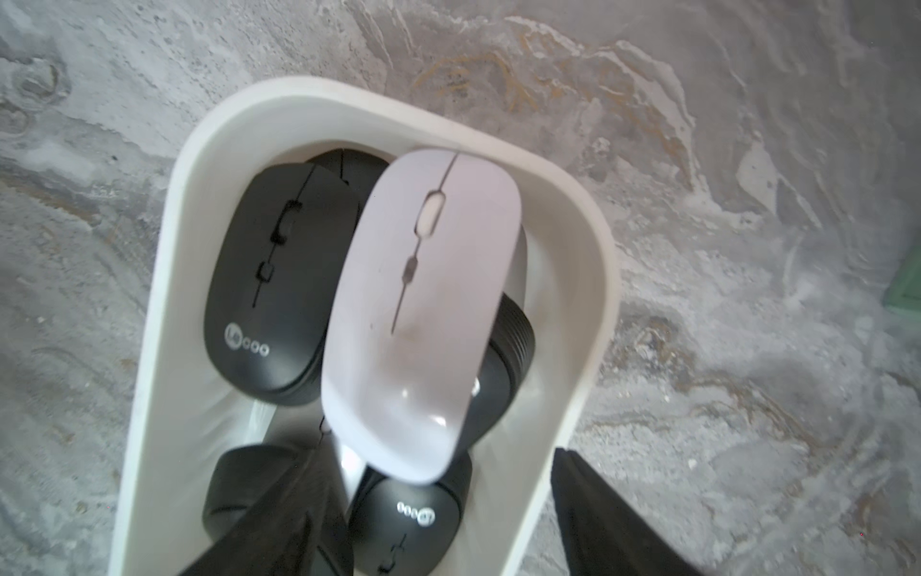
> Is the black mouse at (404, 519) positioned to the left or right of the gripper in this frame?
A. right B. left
B
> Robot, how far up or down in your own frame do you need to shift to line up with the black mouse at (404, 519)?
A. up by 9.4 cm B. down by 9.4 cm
B
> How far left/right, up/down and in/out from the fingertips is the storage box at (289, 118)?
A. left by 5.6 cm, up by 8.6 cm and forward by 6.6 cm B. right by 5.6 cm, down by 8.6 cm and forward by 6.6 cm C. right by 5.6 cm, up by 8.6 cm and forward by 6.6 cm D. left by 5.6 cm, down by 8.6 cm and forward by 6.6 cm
A
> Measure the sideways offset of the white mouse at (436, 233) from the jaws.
left by 0.3 cm
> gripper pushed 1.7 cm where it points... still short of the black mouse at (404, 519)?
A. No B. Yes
B
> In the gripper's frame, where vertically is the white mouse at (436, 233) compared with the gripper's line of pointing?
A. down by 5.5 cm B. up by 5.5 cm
B
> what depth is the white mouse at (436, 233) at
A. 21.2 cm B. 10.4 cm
B
